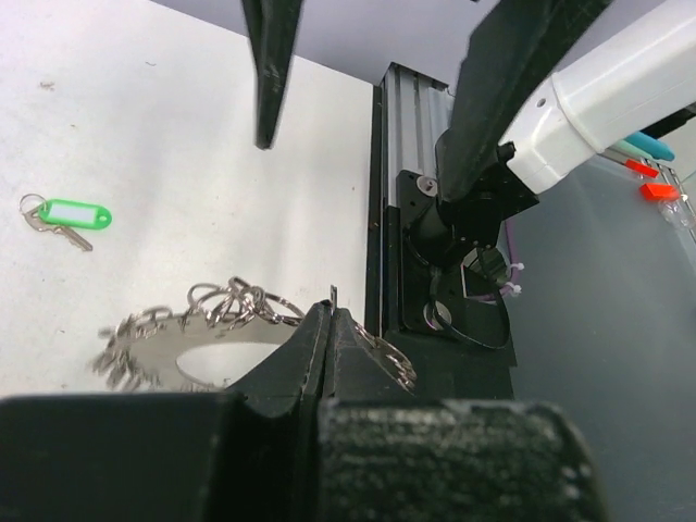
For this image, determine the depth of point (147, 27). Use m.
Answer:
0.462 meters
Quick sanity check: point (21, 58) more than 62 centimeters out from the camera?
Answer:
Nope
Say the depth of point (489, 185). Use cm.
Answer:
32.1 centimeters
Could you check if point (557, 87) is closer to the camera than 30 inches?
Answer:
Yep
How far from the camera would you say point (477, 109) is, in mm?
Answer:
154 millimeters
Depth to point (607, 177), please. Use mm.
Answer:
674 millimeters
